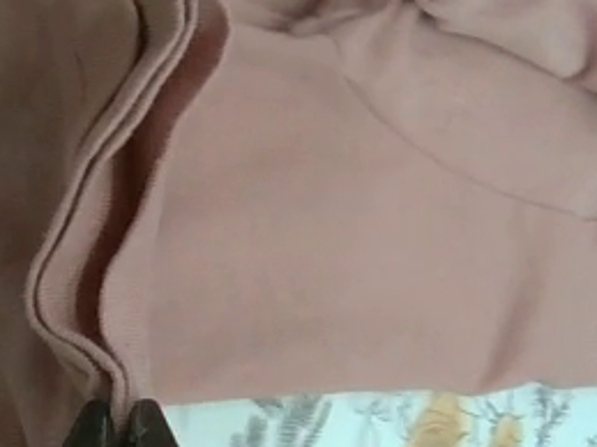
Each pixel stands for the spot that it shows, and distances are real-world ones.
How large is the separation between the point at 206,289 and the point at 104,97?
0.332 ft

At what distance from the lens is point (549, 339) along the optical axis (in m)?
0.348

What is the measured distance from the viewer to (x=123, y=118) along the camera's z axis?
0.146 meters

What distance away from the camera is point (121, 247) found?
0.484ft

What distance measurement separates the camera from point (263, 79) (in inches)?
9.64

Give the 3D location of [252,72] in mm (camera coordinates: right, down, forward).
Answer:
(-13, -39, 242)

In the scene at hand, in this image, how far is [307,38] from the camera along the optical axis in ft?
0.792

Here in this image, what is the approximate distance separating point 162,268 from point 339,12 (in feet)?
0.265

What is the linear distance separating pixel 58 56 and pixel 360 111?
11.8cm

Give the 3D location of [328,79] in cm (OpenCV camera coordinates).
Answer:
(0.7, -3.9, 25.6)

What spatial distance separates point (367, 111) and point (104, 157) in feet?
0.455

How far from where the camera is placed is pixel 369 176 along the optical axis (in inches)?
11.18

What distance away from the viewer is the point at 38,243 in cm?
18.3

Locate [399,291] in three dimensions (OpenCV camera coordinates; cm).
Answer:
(3.2, 2.2, 30.1)

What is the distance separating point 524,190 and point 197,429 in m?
0.143

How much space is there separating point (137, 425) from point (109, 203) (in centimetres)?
4.4

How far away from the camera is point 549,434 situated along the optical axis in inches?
14.55

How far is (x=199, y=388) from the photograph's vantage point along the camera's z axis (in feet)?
0.822
